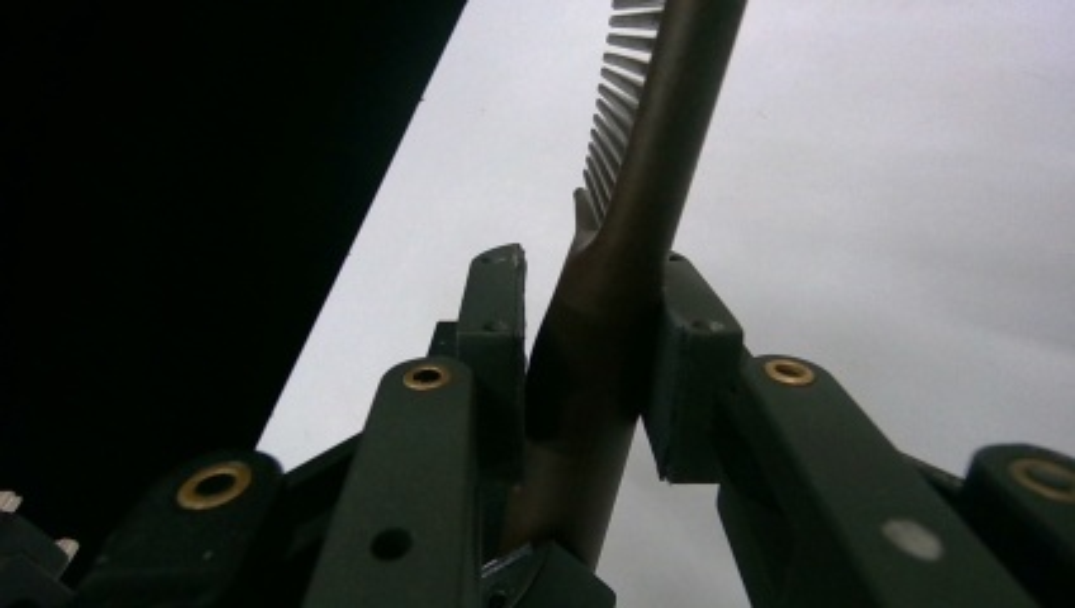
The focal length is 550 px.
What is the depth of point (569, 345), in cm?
8.9
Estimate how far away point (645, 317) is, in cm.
8.8
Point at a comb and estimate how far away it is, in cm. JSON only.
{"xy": [673, 36], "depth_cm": 7.4}
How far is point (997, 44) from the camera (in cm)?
17.8
